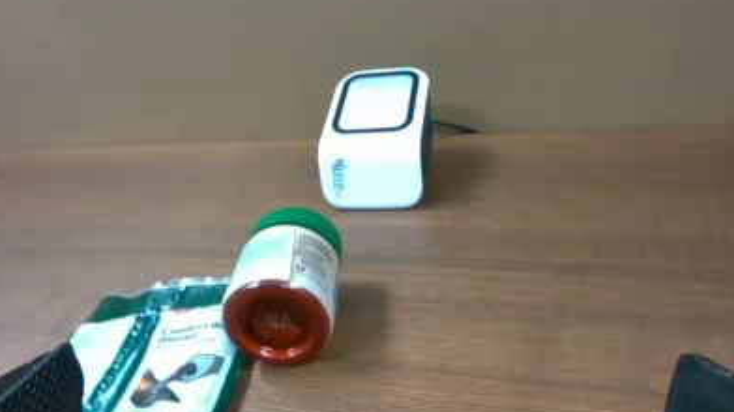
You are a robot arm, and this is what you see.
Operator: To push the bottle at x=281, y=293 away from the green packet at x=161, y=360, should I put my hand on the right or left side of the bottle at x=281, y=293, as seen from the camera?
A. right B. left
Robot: B.
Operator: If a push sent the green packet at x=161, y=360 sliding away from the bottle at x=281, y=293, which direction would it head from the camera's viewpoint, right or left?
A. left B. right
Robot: A.
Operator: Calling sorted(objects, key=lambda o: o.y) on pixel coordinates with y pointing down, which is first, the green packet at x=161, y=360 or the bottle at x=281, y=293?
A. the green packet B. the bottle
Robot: B.
